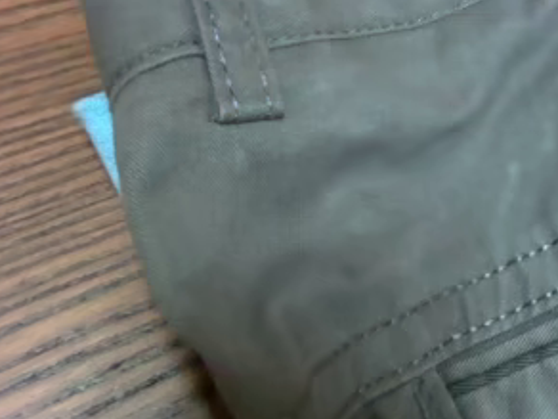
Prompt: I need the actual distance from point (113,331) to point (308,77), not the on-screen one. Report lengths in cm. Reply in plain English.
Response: Point (113,331) and point (308,77) are 5.7 cm apart.

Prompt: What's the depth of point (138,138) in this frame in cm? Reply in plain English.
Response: Point (138,138) is at a depth of 11.1 cm.

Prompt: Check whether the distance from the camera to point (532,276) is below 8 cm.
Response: no

